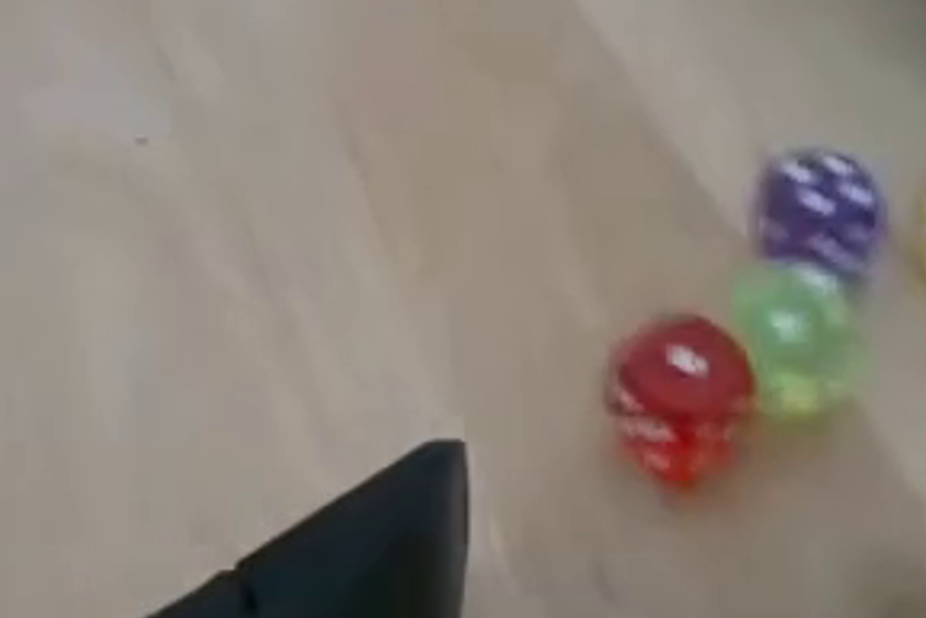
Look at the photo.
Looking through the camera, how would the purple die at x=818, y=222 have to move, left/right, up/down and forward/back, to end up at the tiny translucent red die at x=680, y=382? 0.020 m left, then 0.020 m down, then 0.019 m back
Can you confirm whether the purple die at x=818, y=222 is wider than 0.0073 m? yep
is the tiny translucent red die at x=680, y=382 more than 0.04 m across nope
